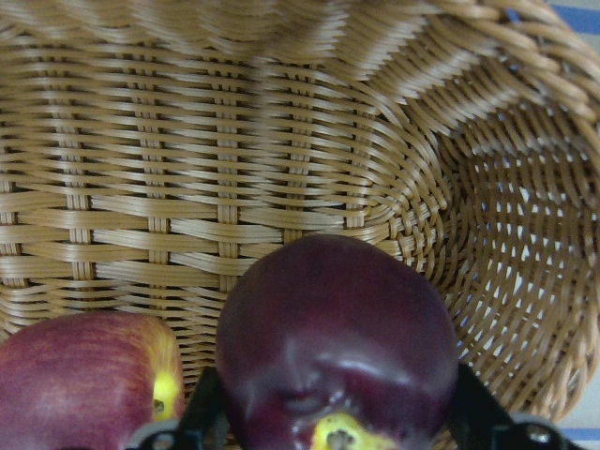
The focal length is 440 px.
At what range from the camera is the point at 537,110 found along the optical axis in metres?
0.15

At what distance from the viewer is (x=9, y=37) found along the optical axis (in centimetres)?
16.7

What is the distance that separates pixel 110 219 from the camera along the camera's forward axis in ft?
0.65

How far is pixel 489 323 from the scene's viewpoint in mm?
213

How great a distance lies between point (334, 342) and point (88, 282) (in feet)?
0.45

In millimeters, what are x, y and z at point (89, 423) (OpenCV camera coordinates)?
(-73, 68, 149)

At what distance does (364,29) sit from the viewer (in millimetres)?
152

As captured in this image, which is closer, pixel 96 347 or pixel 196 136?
pixel 96 347

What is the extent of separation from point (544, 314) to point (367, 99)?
0.12 metres

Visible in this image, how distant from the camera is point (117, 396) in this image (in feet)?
0.51

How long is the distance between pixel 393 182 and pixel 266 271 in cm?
8.8

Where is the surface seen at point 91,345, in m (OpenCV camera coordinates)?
(-0.079, 0.045, 0.164)

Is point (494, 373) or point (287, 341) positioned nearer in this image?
point (287, 341)

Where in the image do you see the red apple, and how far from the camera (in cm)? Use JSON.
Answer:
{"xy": [85, 384], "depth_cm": 15.3}

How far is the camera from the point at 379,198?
20.6 cm

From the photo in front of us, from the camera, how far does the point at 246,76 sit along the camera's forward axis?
0.18 meters

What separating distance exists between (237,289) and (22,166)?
4.46 inches

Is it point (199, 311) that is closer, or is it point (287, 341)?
point (287, 341)
